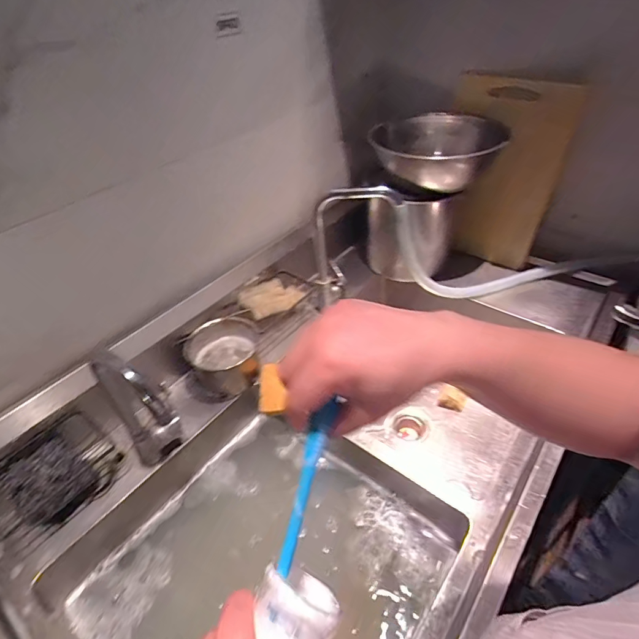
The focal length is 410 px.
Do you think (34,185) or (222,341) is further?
(222,341)

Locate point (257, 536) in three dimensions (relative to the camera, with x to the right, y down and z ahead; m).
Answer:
(-0.121, 0.420, 0.801)

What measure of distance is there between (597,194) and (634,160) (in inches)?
5.95

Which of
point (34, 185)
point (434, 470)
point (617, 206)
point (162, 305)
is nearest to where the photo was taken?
point (34, 185)

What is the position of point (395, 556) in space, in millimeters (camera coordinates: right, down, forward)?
(136, 427, 745)

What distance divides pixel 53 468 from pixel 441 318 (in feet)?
2.296

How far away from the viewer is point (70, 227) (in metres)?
0.718

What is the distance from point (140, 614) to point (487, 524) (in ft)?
1.976

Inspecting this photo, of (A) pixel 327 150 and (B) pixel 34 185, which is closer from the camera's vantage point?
(B) pixel 34 185

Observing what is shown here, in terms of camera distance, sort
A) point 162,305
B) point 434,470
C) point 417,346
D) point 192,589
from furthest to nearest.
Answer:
point 434,470 → point 162,305 → point 192,589 → point 417,346

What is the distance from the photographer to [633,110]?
87.6cm

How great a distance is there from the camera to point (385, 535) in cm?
77.4

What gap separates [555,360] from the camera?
341mm

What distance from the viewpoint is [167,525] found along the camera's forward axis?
2.620 feet

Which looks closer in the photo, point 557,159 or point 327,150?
point 557,159

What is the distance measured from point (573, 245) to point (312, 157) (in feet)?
2.981

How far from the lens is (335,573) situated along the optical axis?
0.743 metres

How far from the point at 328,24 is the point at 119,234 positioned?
2.774ft

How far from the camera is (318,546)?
774 mm

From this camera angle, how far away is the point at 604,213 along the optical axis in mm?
1221

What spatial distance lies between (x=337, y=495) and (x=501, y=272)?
30.78 inches

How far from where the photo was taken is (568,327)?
3.371 feet

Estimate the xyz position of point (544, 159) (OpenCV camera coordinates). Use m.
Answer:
(0.592, -0.422, 1.090)
